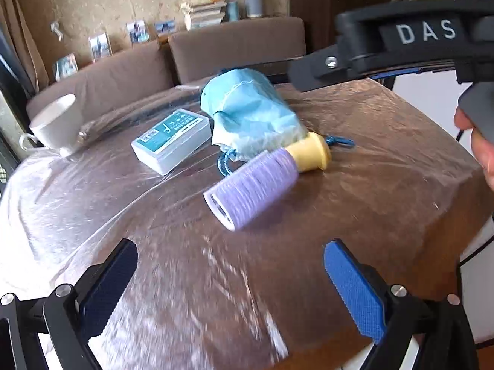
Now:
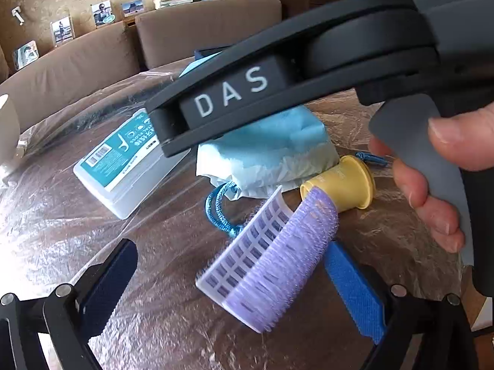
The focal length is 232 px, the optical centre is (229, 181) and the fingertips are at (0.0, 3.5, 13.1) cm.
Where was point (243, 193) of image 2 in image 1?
[241, 156]
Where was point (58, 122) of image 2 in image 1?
[114, 118]
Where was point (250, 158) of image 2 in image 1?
[243, 132]
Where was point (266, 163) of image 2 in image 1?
[253, 135]
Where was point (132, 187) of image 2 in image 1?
[172, 152]
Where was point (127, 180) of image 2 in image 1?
[169, 148]
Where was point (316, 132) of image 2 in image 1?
[289, 119]
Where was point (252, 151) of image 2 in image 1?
[245, 128]
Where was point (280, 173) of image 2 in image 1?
[263, 142]
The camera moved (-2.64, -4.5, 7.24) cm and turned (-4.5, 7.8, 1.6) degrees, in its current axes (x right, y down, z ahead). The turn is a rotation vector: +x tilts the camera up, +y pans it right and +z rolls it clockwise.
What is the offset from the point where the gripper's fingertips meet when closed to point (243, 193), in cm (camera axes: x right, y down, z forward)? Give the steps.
In image 1: (241, 156)
Lens distortion: small
Without the rotation = (241, 156) rotated by (4.5, -7.8, -1.6) degrees = (208, 137)
Parallax in y = 137 − 193 = -56 px
Pixels from centre = 137 − 181 = -44 px
Depth = (focal length × move down − pixels from centre × move ahead) ÷ parallax = (232 × (-4.5) − (-44) × 7.24) ÷ (-56) = (-1044 − (-318.56)) ÷ (-56) = -725.44 ÷ (-56) = 13.0 cm
Right of the camera = (x − centre x) × depth ÷ focal length = (243 − 229) × 13.0 ÷ 232 = 0.8 cm
Down from the camera = (y − centre y) × depth ÷ focal length = (193 − 181) × 13.0 ÷ 232 = 0.7 cm
Offset = (right, down, depth) − fingertips = (0.8, 0.7, 13.0) − (0.0, 3.5, 13.1) = (0.8, -2.8, -0.1) cm
Between the fingers? no
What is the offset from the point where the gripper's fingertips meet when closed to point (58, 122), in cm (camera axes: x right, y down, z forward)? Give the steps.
In image 1: (114, 118)
Lens distortion: too large to triangulate
Depth by eye ≈ 20.6 cm
Right of the camera ≈ -19.6 cm
Down from the camera ≈ -6.8 cm
Offset = (right, down, depth) − fingertips = (-19.6, -6.8, 20.6) − (0.0, 3.5, 13.1) = (-19.6, -10.3, 7.5) cm
Between the fingers? no
